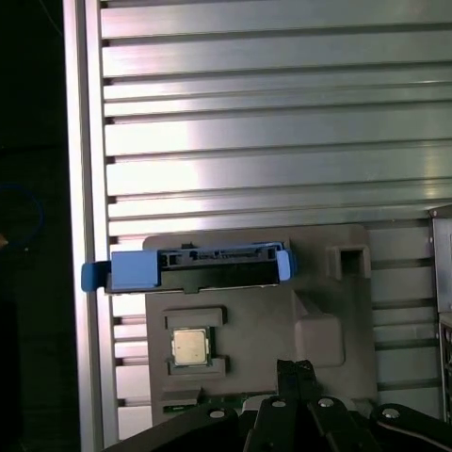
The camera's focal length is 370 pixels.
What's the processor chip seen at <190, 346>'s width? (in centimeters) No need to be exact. Looks like 3 centimeters.
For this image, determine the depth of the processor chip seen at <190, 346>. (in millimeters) Approximately 343 millimeters.
